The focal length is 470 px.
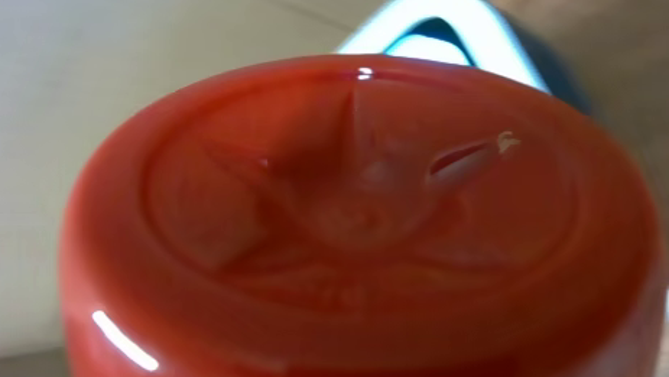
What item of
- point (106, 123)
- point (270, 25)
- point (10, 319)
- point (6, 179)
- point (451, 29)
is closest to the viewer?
point (451, 29)

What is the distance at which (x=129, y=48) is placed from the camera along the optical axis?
21.6 cm

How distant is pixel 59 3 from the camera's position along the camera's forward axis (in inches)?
7.29

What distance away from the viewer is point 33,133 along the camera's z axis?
0.254 m

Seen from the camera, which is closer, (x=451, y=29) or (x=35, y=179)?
(x=451, y=29)

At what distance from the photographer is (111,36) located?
8.14 inches

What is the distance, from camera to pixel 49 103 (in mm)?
236

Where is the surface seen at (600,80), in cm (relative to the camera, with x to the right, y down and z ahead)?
(10.9, -4.4, 18.6)

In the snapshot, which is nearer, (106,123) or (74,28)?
(74,28)

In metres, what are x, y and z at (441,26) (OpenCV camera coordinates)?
(0.033, -0.049, 0.140)

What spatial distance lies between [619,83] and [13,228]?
39.1 cm

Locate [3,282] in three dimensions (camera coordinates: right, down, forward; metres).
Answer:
(-0.297, 0.085, 0.432)

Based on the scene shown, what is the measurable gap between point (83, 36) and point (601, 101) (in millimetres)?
219

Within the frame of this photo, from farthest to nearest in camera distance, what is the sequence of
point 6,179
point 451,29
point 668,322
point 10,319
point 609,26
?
point 10,319 > point 6,179 > point 609,26 > point 668,322 > point 451,29

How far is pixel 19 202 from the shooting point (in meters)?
0.316

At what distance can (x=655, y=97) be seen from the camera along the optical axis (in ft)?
0.561

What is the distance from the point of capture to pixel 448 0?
5.45 inches

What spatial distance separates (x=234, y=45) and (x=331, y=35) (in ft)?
0.158

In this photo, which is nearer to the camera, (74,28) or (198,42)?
(74,28)

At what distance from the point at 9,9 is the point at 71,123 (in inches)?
3.22

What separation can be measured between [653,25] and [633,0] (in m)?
0.014

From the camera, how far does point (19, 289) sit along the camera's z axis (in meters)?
0.458

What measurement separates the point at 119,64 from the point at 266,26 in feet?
0.235
